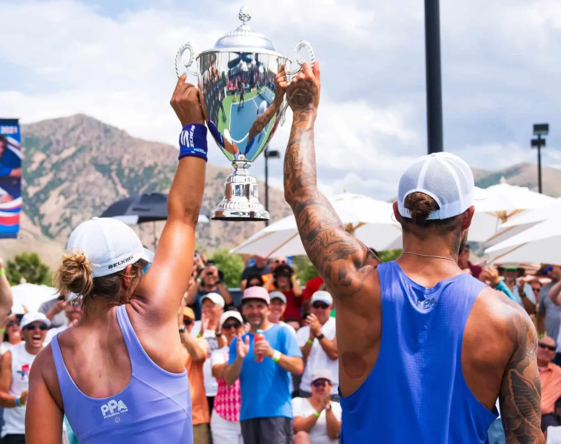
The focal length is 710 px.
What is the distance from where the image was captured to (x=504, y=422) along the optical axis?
2234 mm

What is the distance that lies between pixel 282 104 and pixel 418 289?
1.18 metres

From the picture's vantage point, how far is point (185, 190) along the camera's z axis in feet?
8.11

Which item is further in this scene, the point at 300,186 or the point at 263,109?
the point at 263,109

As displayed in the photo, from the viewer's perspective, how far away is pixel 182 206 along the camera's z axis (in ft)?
8.07

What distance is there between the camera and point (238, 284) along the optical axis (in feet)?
151

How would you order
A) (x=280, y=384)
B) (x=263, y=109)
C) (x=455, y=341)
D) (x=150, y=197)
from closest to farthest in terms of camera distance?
(x=455, y=341), (x=263, y=109), (x=280, y=384), (x=150, y=197)

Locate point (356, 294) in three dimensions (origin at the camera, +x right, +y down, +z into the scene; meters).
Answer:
(0.24, 0.23, 2.23)

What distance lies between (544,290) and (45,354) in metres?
8.24

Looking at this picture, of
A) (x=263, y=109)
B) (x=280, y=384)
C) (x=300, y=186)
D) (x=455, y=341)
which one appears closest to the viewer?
(x=455, y=341)

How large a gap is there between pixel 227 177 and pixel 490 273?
399 cm

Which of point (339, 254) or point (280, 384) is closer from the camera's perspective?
point (339, 254)

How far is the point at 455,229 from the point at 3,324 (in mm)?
3486

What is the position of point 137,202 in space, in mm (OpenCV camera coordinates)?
(-2471, -336, 12266)

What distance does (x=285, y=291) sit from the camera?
9.28 m

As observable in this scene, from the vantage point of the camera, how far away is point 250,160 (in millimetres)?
3221

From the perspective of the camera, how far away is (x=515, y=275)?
12781 mm

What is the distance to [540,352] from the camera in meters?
7.62

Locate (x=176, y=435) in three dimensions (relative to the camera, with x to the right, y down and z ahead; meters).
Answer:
(-0.34, 0.69, 2.30)

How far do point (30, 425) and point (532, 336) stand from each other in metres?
1.61

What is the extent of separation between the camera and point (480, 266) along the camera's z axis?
8742 mm

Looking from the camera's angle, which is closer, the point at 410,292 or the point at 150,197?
the point at 410,292

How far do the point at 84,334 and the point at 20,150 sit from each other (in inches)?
472
